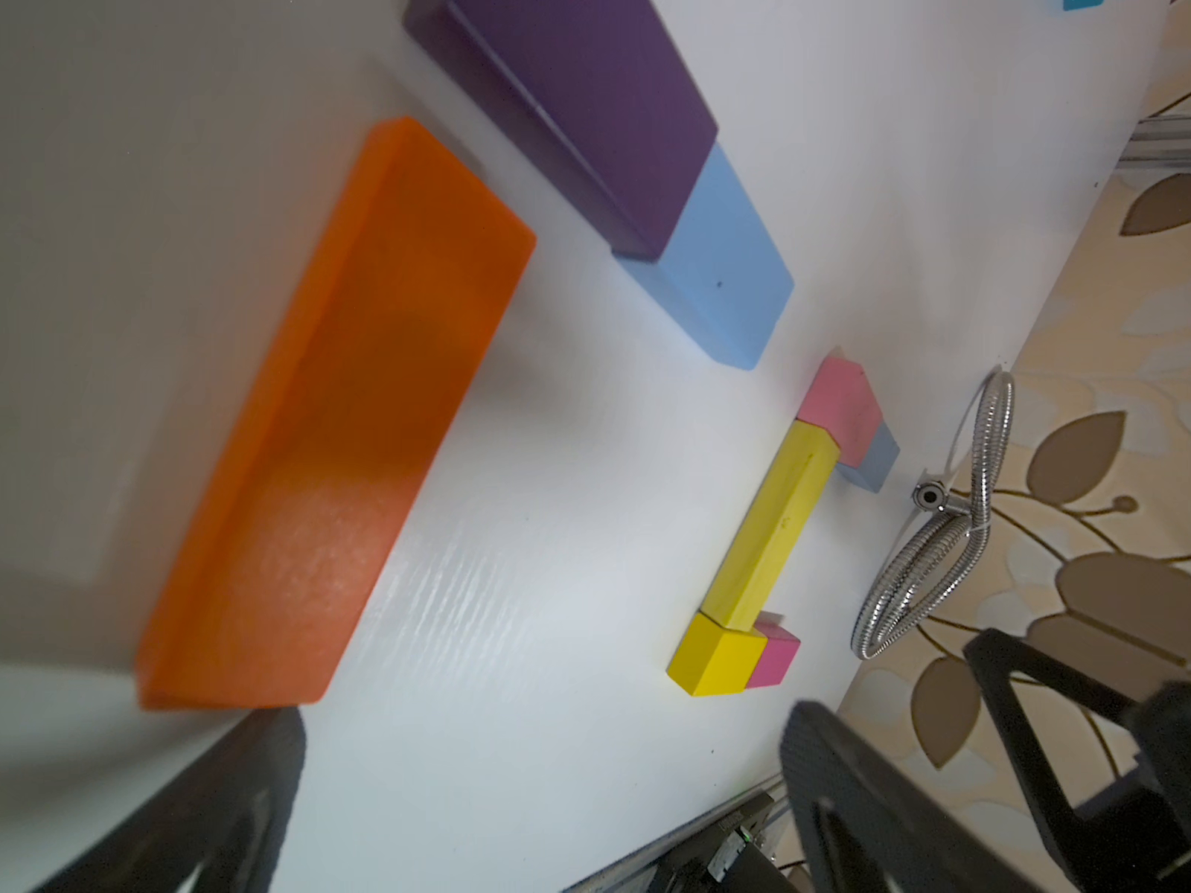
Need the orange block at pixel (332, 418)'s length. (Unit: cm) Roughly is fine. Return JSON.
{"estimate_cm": 9}
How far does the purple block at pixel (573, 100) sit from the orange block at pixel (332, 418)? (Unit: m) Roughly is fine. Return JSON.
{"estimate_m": 0.06}
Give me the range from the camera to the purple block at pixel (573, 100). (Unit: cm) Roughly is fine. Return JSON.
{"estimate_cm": 8}
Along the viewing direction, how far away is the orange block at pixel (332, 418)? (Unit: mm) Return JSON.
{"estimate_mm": 77}
